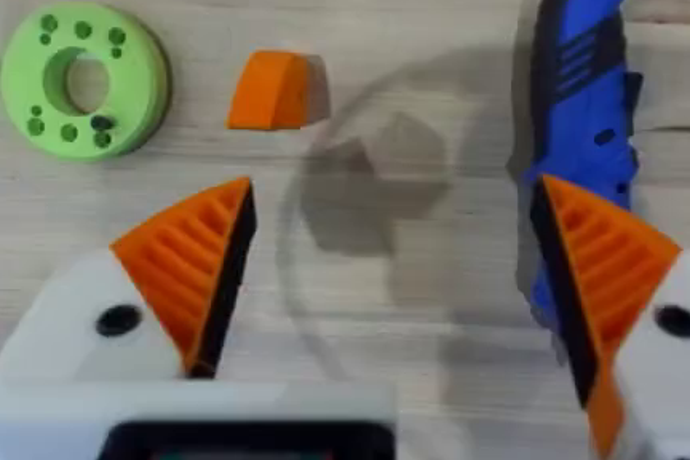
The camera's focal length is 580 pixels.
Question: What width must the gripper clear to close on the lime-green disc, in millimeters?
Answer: 91

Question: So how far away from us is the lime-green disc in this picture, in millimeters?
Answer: 320

